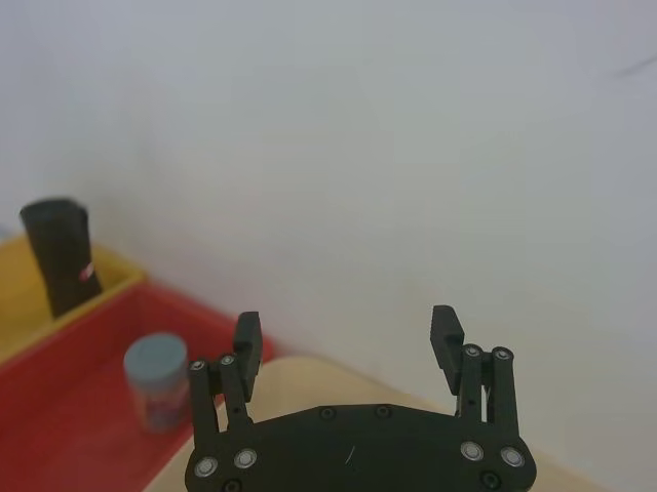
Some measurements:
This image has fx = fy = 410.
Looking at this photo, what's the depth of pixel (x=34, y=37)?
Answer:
15.2 in from the camera.
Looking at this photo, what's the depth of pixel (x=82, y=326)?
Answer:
14.8 in from the camera.
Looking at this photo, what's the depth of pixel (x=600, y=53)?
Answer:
7.6 in from the camera.
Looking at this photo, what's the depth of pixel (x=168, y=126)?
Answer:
14.0 in from the camera.
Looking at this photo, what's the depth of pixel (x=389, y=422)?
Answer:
4.4 in from the camera.
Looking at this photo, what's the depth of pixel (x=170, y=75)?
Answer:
13.0 in from the camera.
